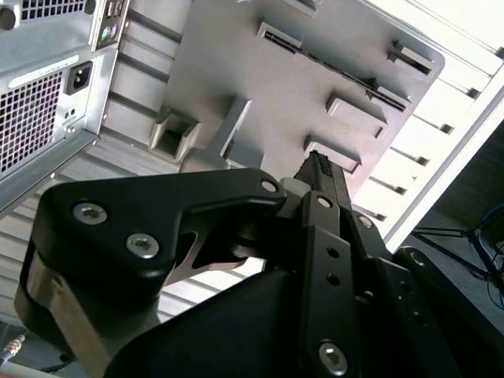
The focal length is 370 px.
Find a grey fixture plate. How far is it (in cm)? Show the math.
Location: (335, 37)
Endpoints: (183, 33), (406, 119)
Span in pixels = sqrt((406 - 183)^2 + (119 - 33)^2) = 239 px
Actual span ≈ 21.8 cm
Distance = focal length * actual span / span in pixels = 370 * 21.8 / 239 = 33.7 cm
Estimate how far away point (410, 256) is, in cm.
12.1
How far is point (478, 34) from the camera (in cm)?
31.9
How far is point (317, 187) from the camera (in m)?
0.143
